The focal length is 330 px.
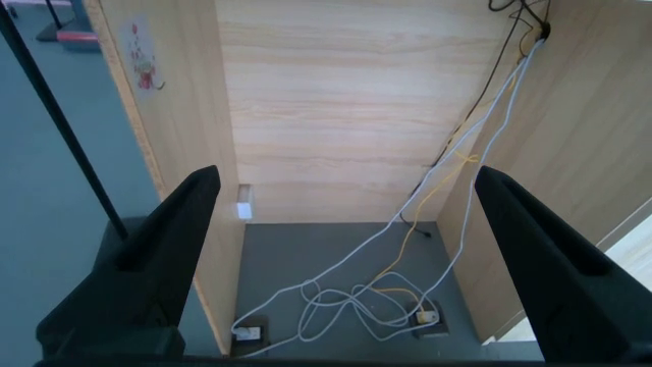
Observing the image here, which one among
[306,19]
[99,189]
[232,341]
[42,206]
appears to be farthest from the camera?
[42,206]

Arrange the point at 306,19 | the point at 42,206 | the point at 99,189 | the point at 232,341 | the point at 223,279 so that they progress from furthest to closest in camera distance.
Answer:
the point at 42,206 → the point at 99,189 → the point at 232,341 → the point at 223,279 → the point at 306,19

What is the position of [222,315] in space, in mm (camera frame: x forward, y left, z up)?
(845, 252, -303)

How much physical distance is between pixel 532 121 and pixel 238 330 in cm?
96.8

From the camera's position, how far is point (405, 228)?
129.5 cm

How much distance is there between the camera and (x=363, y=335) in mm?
1045

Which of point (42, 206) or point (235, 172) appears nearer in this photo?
point (235, 172)

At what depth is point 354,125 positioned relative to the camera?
0.99 m

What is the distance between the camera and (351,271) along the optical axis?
1.17m

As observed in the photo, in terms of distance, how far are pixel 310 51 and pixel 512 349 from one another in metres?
1.02

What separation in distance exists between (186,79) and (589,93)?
0.77m

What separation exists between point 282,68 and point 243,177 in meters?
0.39

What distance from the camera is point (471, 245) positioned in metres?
1.11

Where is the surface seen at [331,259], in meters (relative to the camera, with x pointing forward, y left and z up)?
(1.188, -0.020, -0.235)

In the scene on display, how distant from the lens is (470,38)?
2.742ft

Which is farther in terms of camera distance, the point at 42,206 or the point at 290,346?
the point at 42,206

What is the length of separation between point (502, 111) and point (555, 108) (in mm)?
173

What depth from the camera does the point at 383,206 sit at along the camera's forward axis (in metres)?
1.25

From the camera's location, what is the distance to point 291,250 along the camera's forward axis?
1.19 metres

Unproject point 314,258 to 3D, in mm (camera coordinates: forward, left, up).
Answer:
(1182, 39, -230)

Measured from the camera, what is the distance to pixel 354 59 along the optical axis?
84.6 centimetres

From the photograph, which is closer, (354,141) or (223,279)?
(223,279)

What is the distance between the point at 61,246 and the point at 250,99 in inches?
32.30
